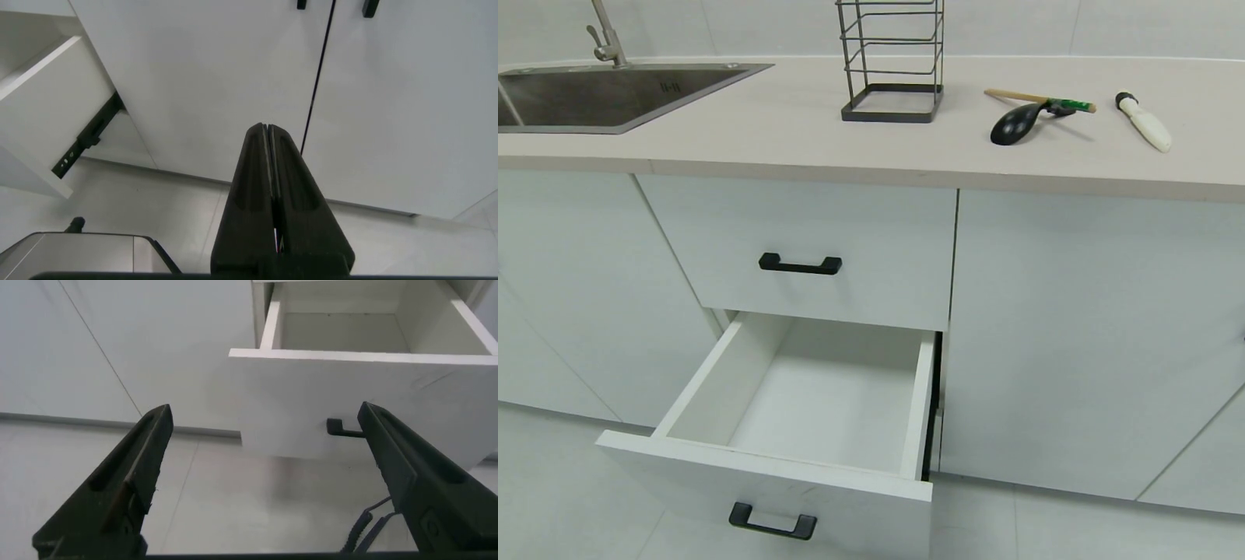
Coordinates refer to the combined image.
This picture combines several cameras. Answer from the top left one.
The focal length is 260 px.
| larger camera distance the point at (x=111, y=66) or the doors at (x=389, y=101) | The point at (x=111, y=66). |
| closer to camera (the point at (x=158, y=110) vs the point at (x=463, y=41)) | The point at (x=463, y=41). |
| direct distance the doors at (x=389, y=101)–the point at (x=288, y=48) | 0.182 m. |
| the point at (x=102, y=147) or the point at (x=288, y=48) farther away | The point at (x=102, y=147). |
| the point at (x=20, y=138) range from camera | 0.379 m. |
